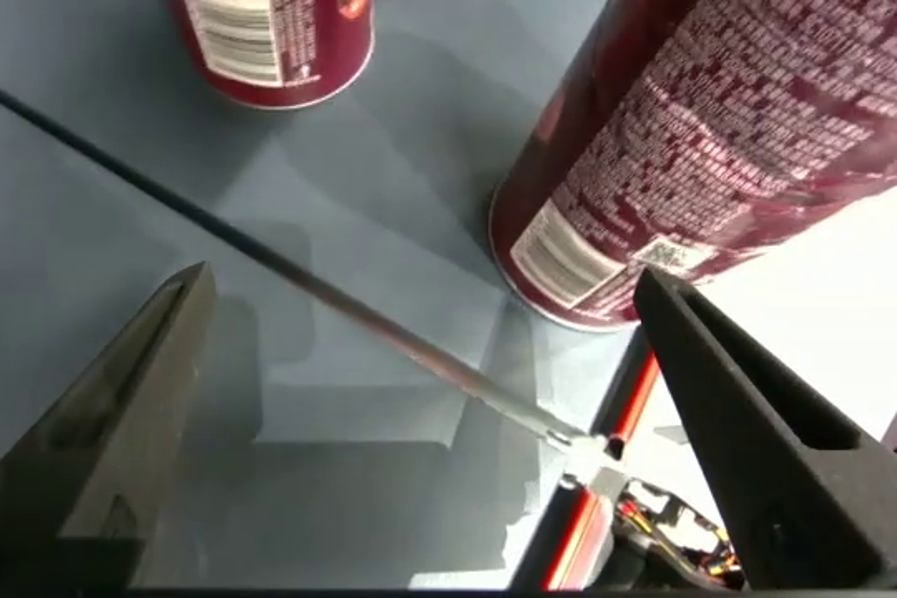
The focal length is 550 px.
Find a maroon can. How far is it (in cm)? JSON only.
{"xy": [279, 49], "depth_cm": 16.9}
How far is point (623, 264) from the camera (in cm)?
12.6
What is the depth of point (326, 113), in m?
0.195
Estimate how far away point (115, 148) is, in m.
0.185
